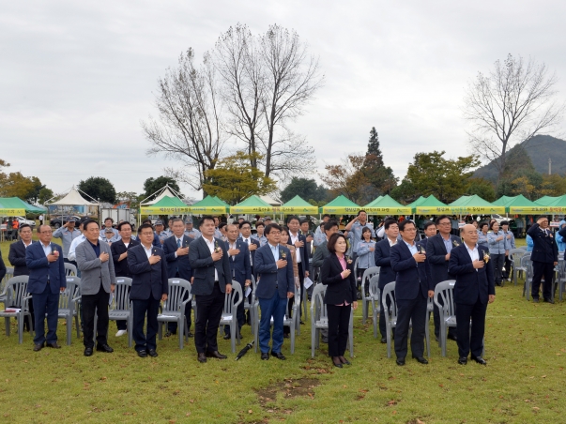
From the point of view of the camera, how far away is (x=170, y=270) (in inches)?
311

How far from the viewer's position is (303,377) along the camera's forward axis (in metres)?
5.77

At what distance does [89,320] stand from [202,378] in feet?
6.09

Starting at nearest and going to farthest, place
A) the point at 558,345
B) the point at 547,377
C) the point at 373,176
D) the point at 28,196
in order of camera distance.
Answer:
1. the point at 547,377
2. the point at 558,345
3. the point at 373,176
4. the point at 28,196

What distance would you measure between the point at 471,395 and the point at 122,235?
5383mm

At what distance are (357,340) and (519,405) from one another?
2867 mm

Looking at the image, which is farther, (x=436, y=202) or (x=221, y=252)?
(x=436, y=202)

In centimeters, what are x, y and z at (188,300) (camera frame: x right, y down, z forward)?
(-130, 122, 683)

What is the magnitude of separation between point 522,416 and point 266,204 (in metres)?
21.1

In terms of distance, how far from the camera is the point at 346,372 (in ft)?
19.3

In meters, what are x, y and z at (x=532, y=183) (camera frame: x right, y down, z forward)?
(23.38, -2.68, 47.72)

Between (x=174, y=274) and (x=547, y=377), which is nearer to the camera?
(x=547, y=377)

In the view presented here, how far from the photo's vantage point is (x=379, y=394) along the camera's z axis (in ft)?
16.8

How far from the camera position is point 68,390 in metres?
5.17

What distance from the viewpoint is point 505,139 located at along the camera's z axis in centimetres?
4111

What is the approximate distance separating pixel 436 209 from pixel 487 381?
21.0m

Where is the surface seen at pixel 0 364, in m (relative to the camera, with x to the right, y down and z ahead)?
(-3.47, 1.87, 6.05)

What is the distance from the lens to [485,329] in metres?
8.10

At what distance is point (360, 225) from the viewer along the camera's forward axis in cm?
1096

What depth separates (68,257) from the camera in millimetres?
9115

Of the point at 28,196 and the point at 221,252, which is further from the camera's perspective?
the point at 28,196

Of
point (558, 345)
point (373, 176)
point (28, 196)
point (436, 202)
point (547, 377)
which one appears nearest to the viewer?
point (547, 377)

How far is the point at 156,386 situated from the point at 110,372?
2.60 feet
